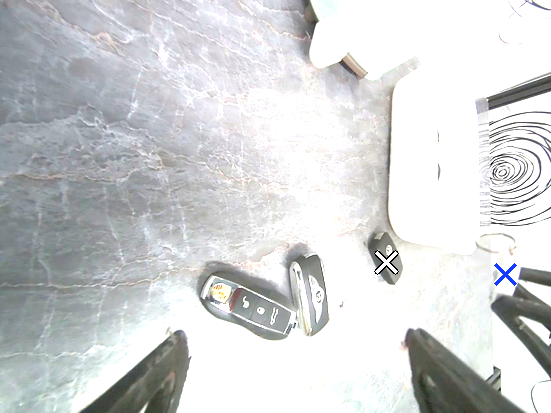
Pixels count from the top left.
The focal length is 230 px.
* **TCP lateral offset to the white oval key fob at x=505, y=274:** 0.157 m to the right
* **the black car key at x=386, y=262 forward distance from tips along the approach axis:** 0.158 m
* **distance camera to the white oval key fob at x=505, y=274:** 0.174 m
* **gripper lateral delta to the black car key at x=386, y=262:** 0.107 m to the right
